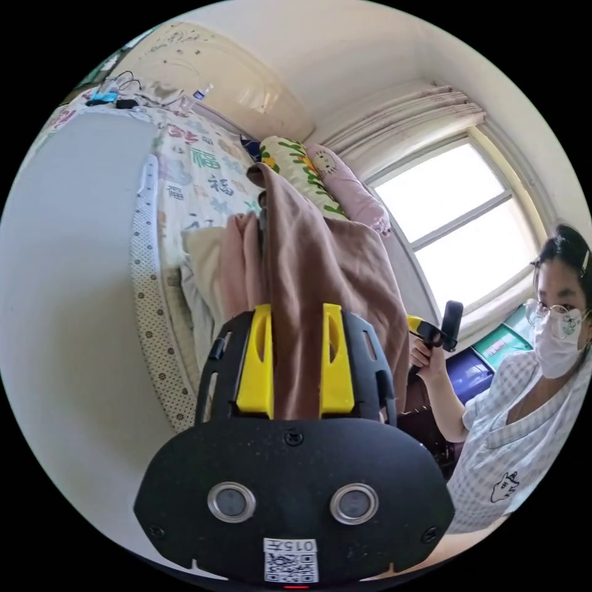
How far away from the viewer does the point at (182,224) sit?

32.7 cm

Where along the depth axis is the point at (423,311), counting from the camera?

118.3 cm

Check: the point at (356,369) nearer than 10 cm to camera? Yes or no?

yes

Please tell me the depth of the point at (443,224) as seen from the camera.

111.6 cm

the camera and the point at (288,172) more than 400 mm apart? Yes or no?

yes

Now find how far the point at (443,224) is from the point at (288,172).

137.1 cm

